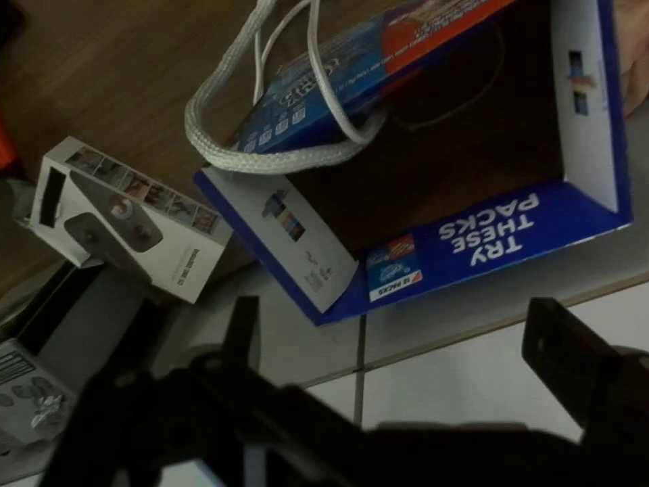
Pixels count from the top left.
> Please give distance of the surface at <36, 28> from the open box at pixel <501, 230>. Report lengths in centimetres.
52.6 cm.
> Please give distance of the surface at <20, 57> from the surface at <232, 78>. Report lengths in centimetres.
24.9 cm.
> Please give distance of the surface at <140, 287> from the surface at <361, 28>. Report lengths in centimetres.
48.2 cm.
> Please give distance of the surface at <48, 28> from the surface at <432, 180>. Report lengths in centimetres.
45.6 cm.
> Work out whether the surface at <36, 28> or the open box at pixel <501, 230> is the more distant one.
The surface at <36, 28>.
> Need the closer of the surface at <232, 78> and the surface at <140, 287> to the camera.
The surface at <232, 78>.
> I need to know: is the surface at <48, 28> nearer the camera than the surface at <361, 28> is? Answer yes or no.
No.
